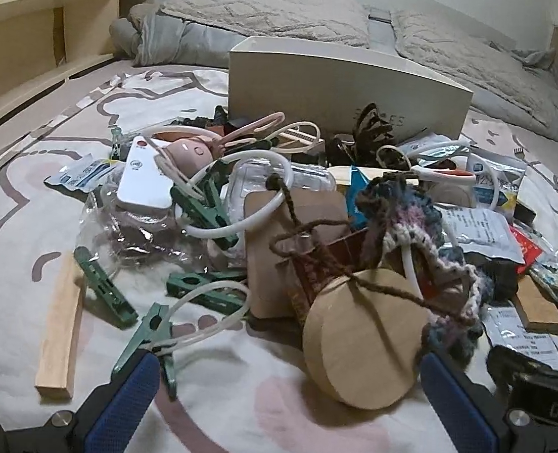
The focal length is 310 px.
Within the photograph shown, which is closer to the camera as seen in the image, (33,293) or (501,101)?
(33,293)

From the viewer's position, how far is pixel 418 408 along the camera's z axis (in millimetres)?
126

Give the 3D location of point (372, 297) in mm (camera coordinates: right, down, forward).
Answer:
(42, 31, 132)

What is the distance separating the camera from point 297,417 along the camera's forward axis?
12.4cm

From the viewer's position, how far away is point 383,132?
0.28 meters

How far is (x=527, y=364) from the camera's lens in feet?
0.35

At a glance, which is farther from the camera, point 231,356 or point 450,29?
point 450,29

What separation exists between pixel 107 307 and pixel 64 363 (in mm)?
48

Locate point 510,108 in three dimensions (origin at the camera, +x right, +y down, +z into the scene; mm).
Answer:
(788, -440, 803)

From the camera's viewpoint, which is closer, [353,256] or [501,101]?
[353,256]

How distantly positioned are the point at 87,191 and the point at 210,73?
0.43 m

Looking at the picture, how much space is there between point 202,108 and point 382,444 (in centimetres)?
50.1

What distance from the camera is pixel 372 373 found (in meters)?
0.12

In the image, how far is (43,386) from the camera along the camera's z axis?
0.10 m

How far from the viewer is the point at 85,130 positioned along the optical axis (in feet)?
1.16

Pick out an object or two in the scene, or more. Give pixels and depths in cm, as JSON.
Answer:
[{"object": "white box", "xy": [341, 84], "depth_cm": 32.0}, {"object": "white charger", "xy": [144, 175], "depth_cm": 21.2}, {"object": "wooden stick", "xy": [61, 326], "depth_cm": 12.9}, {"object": "patterned bedsheet", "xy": [240, 422], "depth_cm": 12.0}, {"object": "green clothes peg", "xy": [144, 339], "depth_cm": 13.6}, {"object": "round wooden disc", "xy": [364, 339], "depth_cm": 12.5}]

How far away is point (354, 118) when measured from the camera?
0.34 m

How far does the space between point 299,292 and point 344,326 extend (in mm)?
30
